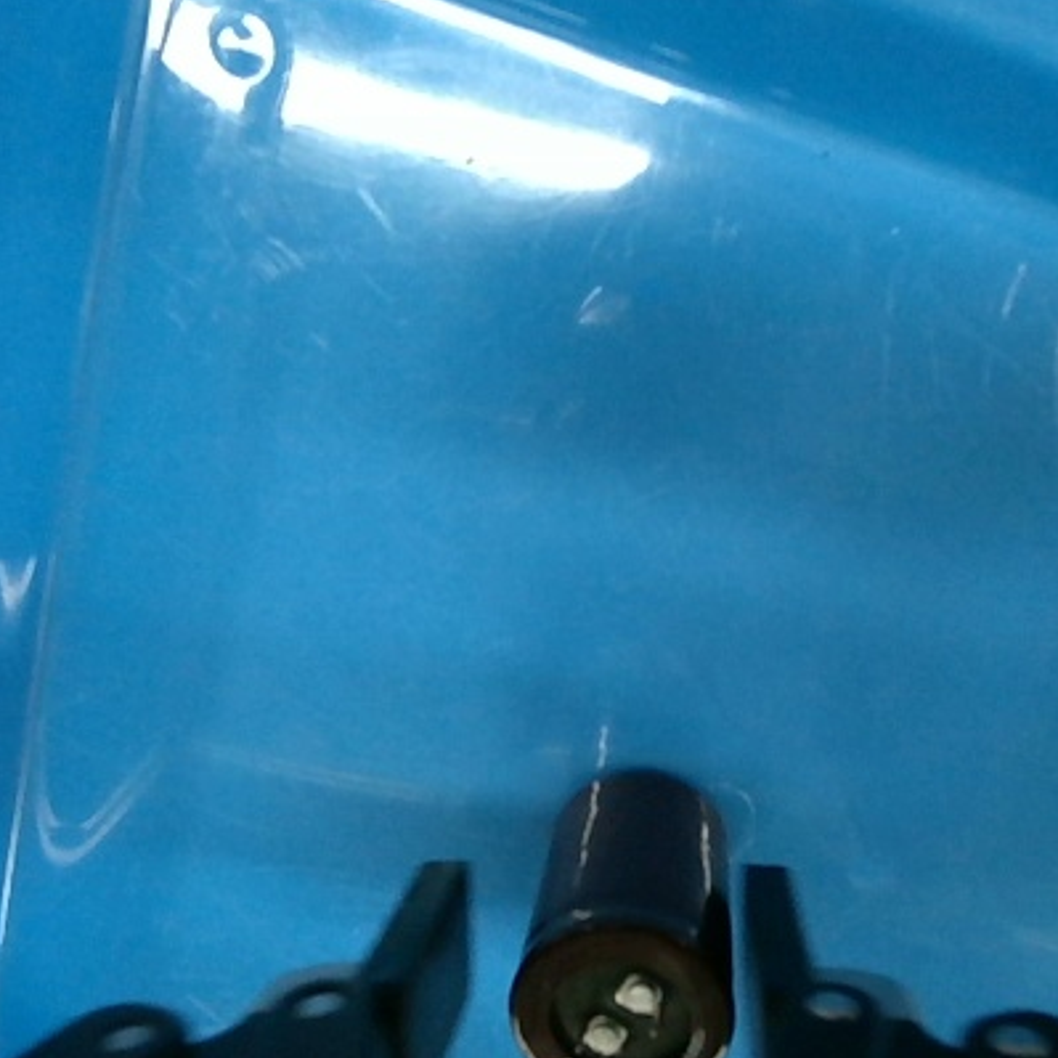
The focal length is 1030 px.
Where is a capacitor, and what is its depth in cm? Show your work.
Location: (624, 977)
Endpoints: (529, 937), (730, 937)
Size in the image = 730 - 529 = 201 px
Real size: about 2.8 cm
Distance from the camera = focal length * real size / size in the image = 1030 * 2.8 / 201 = 14.3 cm
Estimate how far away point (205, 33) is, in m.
0.14
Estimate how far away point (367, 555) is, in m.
0.16
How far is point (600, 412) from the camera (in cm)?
15.3
